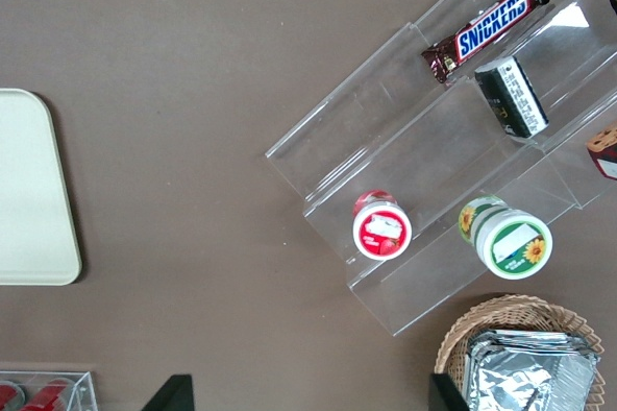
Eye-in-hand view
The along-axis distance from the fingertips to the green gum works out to 165mm.
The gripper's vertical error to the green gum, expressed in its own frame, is 32mm up.
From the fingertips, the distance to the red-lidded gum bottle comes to 235mm.
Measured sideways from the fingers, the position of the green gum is 144mm to the right.
